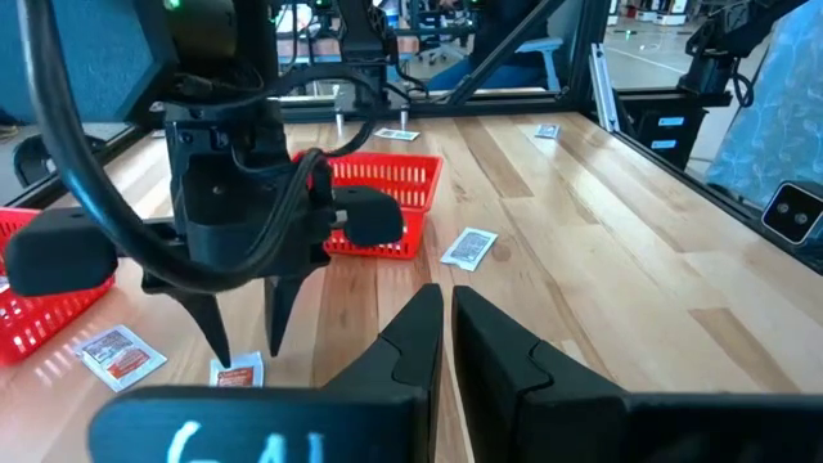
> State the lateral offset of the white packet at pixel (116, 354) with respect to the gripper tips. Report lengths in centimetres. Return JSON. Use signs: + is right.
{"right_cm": -21.3}
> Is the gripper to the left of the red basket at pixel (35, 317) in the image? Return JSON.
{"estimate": false}
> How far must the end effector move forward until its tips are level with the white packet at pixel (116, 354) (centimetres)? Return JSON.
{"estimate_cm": 13.8}
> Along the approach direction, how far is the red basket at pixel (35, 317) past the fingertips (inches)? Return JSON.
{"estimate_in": 5.7}
